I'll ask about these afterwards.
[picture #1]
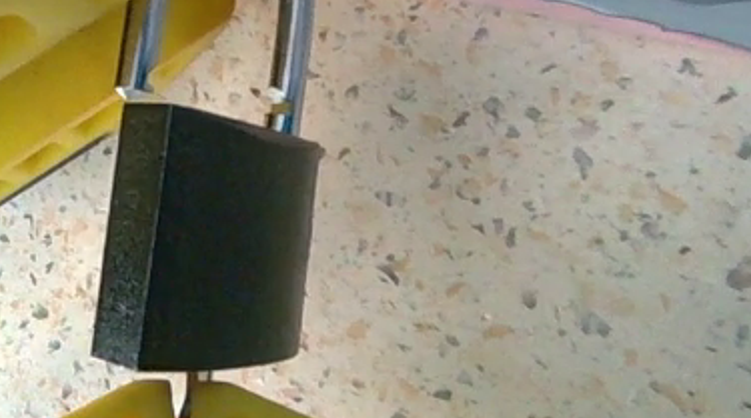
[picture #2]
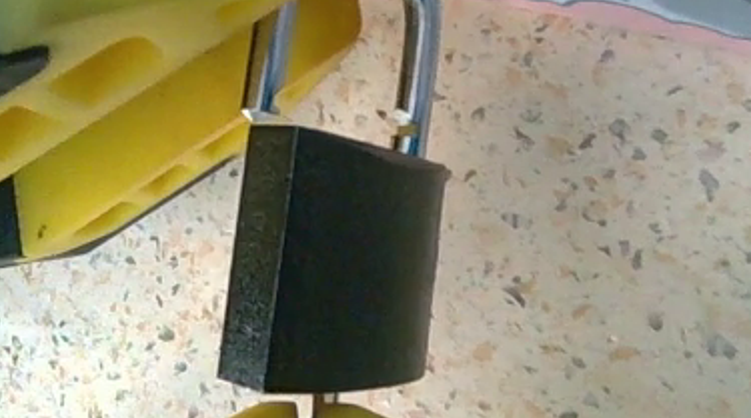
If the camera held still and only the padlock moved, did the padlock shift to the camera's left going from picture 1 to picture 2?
no
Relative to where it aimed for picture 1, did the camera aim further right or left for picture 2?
left
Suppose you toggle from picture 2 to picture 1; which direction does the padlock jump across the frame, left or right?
left
